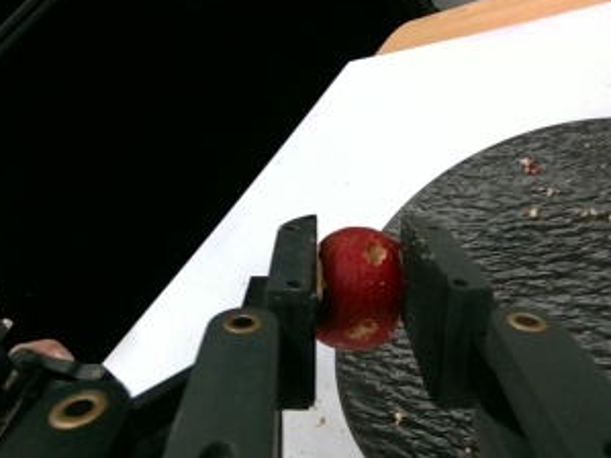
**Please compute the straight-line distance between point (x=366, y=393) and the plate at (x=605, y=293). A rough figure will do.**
It comes to 5 in.

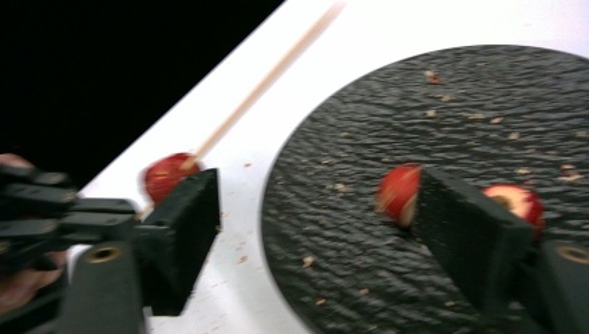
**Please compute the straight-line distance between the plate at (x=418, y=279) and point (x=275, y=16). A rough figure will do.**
It comes to 20 in.

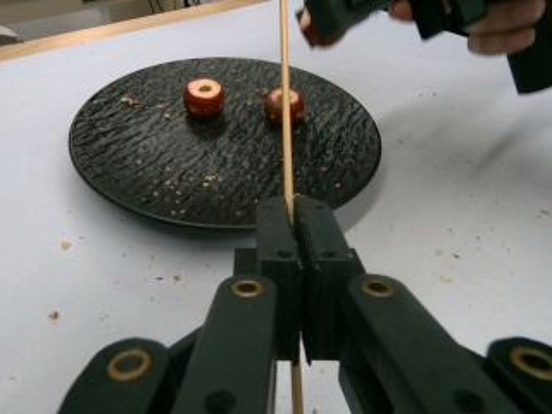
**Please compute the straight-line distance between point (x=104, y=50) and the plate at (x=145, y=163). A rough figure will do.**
It comes to 8 in.

